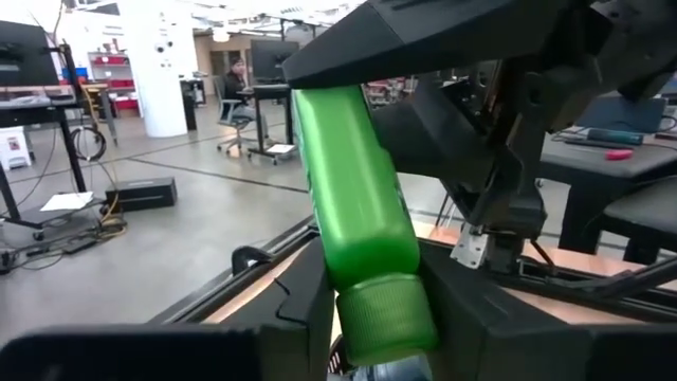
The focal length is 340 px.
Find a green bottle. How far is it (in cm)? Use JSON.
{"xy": [360, 238], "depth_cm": 8.2}
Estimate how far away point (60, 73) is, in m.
2.709
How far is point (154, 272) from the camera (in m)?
2.237
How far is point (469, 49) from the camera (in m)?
0.097
